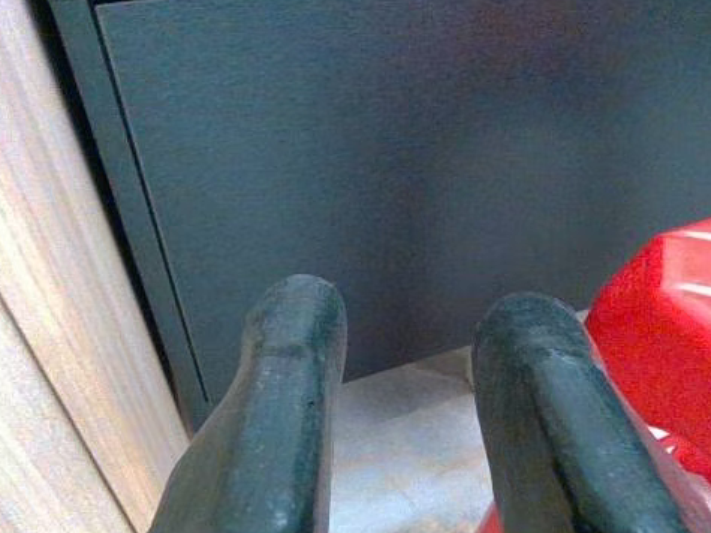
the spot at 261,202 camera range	40.1 cm
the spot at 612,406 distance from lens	6.6 cm
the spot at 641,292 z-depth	30.1 cm
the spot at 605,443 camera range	6.1 cm
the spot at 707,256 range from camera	30.8 cm
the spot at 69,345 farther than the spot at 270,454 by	15.8 cm
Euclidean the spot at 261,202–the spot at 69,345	20.1 cm
